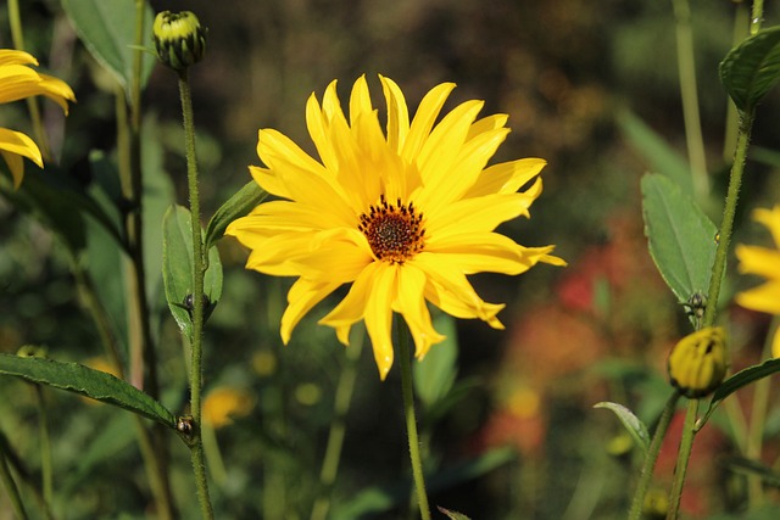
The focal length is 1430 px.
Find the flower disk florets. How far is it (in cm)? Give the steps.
Location: (393, 230)
Opposite edges: (369, 208), (417, 252)
Apparent span = √((417 − 369)² + (252 − 208)²) = 65 px
Actual span ≈ 1.7 cm
Depth = focal length × actual span ÷ apparent span = 1430 × 1.7 ÷ 65 = 37.4 cm
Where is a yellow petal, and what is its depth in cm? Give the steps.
Location: (486, 253)
Opposite edges: (425, 246), (551, 251)
Apparent span = √((551 − 425)² + (251 − 246)²) = 126 px
Actual span ≈ 3.1 cm
Depth = focal length × actual span ÷ apparent span = 1430 × 3.1 ÷ 126 = 35.2 cm
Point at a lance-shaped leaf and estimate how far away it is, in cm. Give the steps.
Location: (678, 236)
Opposite edges: (656, 174), (697, 291)
Apparent span = √((697 − 656)² + (291 − 174)²) = 124 px
Actual span ≈ 3.2 cm
Depth = focal length × actual span ÷ apparent span = 1430 × 3.2 ÷ 124 = 36.9 cm
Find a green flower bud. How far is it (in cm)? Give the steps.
Location: (698, 362)
Opposite edges: (683, 393), (717, 326)
Apparent span = √((717 − 683)² + (393 − 326)²) = 75 px
Actual span ≈ 1.6 cm
Depth = focal length × actual span ÷ apparent span = 1430 × 1.6 ÷ 75 = 30.5 cm
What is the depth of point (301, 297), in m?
0.344
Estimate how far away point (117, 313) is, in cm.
46.3
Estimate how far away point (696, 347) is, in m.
0.303
